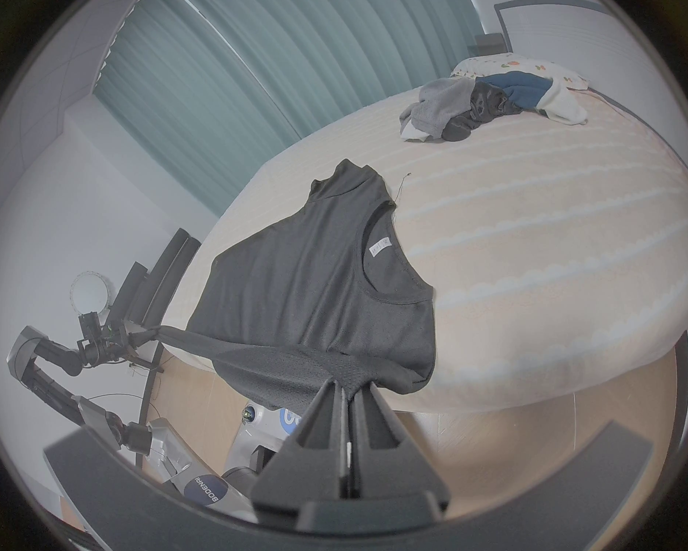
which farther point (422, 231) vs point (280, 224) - Point (280, 224)
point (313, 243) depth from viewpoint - 344 millimetres
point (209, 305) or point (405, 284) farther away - Point (209, 305)
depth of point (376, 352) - 186 millimetres
